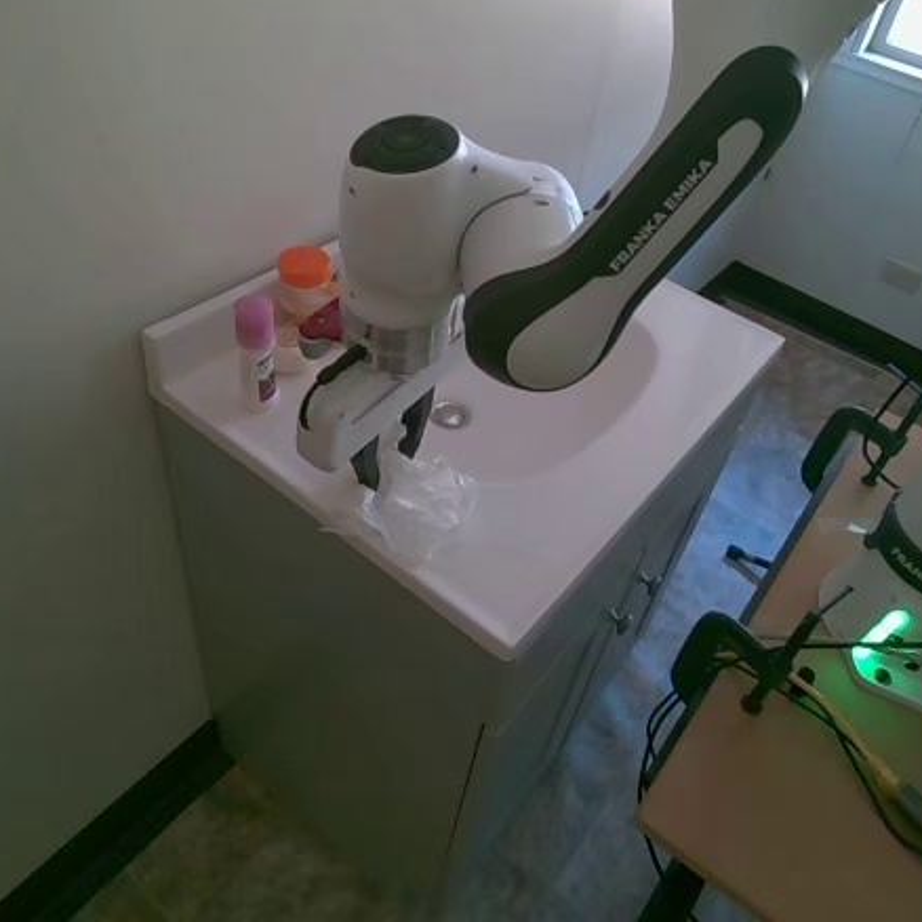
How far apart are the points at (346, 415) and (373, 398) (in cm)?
3.7
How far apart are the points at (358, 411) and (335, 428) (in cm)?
3.0
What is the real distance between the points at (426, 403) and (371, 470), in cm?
8.0
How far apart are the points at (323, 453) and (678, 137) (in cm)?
34.7
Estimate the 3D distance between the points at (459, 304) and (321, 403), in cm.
13.4
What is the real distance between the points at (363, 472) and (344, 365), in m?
0.154
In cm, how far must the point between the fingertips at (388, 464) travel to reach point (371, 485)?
4.1
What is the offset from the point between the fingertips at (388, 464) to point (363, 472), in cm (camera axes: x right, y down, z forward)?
-1.7, 0.5, -4.9
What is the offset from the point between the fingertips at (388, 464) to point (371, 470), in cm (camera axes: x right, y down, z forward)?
-0.9, 0.3, -5.3
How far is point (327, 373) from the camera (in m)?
0.609
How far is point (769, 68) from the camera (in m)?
0.443
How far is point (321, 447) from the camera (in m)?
0.640
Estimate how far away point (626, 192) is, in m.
0.480
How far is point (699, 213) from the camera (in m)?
0.489
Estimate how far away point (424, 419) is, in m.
0.780
